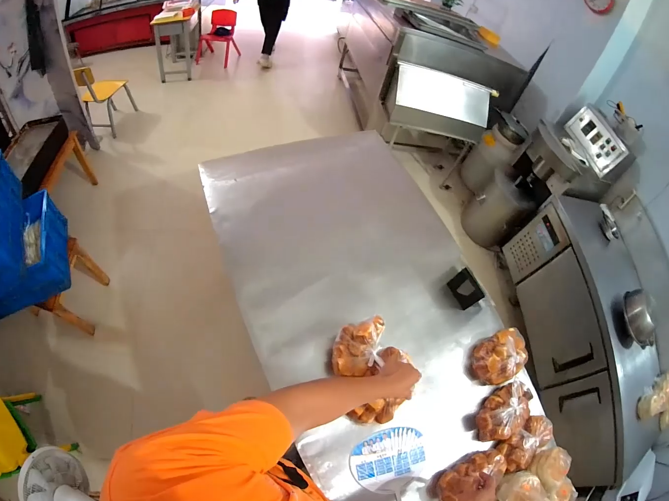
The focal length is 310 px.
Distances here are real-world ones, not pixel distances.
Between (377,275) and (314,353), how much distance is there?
1.080 feet

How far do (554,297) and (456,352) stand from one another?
1.05 m

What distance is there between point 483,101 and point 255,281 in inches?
73.33

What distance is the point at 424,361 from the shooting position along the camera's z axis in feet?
2.85

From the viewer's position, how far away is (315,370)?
0.81m

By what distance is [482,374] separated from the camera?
802 mm

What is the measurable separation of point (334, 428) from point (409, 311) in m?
0.43

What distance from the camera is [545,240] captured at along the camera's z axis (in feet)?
5.04

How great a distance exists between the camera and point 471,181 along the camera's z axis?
2.10m

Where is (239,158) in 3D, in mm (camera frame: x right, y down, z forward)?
(-370, -359, 1113)

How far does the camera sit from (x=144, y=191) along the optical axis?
169.6 cm

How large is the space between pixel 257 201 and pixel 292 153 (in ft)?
0.93

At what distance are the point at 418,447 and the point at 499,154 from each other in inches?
80.01

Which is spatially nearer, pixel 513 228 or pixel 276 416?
pixel 276 416

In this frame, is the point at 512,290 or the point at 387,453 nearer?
the point at 387,453

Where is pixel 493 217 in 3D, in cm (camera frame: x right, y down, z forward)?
(109.8, -21.9, 188.3)

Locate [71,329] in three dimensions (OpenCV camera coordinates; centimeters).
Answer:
(-121.7, 39.2, 98.7)

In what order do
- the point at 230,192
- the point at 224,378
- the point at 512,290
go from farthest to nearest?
the point at 512,290
the point at 224,378
the point at 230,192

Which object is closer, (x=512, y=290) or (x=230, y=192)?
(x=230, y=192)

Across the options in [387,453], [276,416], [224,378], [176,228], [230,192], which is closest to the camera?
[276,416]

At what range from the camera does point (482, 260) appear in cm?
208.4

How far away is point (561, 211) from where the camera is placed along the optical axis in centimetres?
145.4

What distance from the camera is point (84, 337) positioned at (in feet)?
3.33
